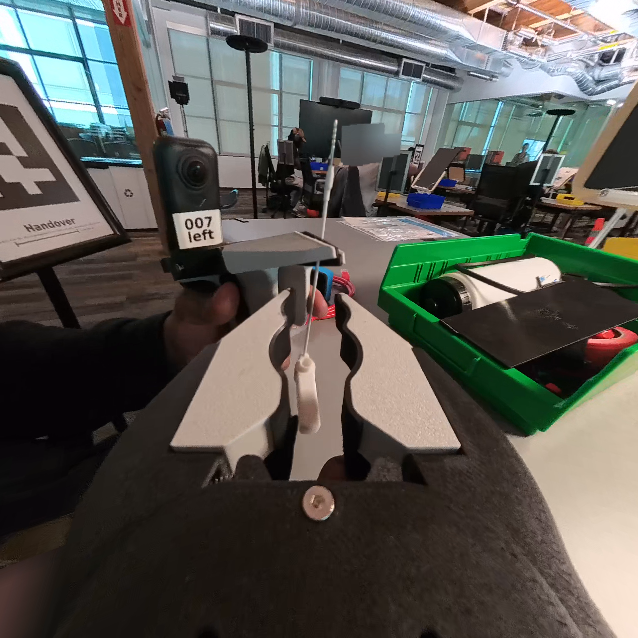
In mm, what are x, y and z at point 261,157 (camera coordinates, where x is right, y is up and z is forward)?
(-936, 2610, 4321)

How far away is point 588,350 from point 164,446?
0.342m

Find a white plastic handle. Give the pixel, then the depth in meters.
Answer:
(306, 397), 0.146 meters

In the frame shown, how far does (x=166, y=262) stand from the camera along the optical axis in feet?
0.576

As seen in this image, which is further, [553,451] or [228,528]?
[553,451]

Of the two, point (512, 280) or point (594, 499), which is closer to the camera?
point (594, 499)

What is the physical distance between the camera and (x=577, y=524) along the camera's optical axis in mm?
171

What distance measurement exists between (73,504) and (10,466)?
58mm

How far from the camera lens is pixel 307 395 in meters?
0.146

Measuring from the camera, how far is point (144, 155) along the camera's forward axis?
92.33 inches

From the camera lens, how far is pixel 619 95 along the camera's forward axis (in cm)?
482.9

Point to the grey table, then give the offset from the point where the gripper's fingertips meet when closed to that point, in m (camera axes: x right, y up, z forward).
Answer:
[372, 248], offset (0.130, 0.151, 0.479)

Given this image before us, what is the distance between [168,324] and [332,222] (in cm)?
69.0

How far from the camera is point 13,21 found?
3439 mm

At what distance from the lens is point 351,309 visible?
0.117 m

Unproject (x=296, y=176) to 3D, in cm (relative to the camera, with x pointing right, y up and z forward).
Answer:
(-35.1, 219.8, 412.2)

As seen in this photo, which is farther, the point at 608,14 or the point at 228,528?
the point at 608,14

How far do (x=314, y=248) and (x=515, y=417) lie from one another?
0.225 m

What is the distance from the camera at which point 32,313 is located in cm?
179.9
